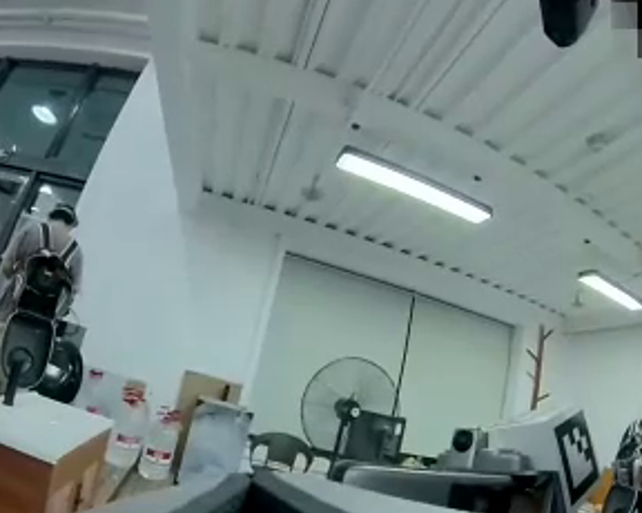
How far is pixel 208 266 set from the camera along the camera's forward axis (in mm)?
3506

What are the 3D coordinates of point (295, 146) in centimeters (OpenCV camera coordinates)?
(-18.9, -90.3, 274.2)

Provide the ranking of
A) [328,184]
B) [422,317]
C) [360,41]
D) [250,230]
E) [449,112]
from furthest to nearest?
[422,317] > [250,230] > [328,184] > [449,112] > [360,41]

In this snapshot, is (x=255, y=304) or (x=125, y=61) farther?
(x=125, y=61)

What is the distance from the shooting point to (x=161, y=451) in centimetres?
217.3

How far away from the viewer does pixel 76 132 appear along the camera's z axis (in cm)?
380.9

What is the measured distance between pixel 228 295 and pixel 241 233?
742 mm

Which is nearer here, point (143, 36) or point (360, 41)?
point (360, 41)

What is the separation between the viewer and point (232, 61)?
1917 millimetres

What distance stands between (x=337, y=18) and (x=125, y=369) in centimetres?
336.3

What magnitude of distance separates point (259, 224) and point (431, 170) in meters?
1.991

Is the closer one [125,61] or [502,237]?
[502,237]

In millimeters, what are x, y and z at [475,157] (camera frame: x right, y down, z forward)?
(1065, -683, 2300)

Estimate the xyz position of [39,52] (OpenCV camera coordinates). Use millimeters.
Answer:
(-4069, -3377, 3740)

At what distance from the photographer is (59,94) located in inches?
154.03

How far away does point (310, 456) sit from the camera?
2.656 meters

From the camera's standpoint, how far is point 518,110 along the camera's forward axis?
78.42 inches

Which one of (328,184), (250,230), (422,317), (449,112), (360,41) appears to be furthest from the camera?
(422,317)

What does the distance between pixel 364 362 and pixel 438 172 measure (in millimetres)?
1529

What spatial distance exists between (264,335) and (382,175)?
6.795ft

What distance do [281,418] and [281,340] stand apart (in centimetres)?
85.2

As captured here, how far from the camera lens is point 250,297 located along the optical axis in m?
3.563

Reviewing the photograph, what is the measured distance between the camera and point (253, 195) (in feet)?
11.797
